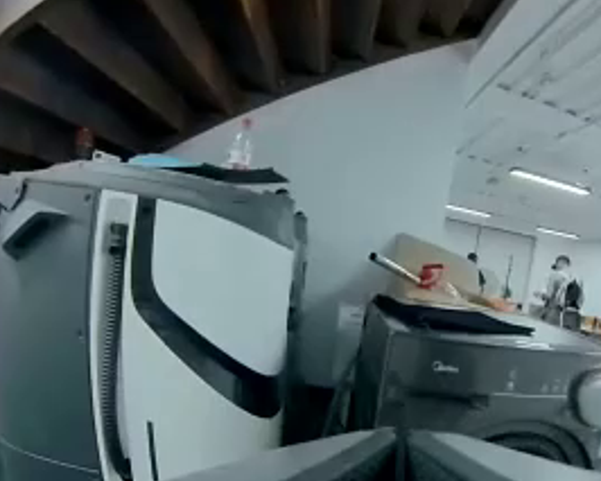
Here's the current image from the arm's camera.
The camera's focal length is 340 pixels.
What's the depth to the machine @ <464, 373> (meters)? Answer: 0.52
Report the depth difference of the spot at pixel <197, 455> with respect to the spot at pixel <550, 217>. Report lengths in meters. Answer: -3.98
